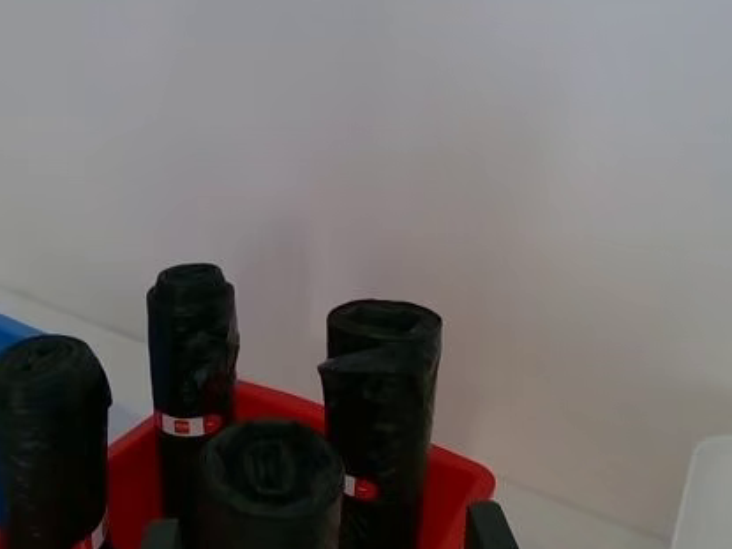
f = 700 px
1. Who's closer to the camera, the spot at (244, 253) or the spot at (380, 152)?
The spot at (380, 152).
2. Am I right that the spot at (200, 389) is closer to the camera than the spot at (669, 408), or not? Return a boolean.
True
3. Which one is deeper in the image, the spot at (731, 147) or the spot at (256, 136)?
The spot at (256, 136), by depth.
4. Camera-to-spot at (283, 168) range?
About 46.6 cm from the camera.
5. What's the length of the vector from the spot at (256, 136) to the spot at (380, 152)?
Around 9.2 cm, point to point.
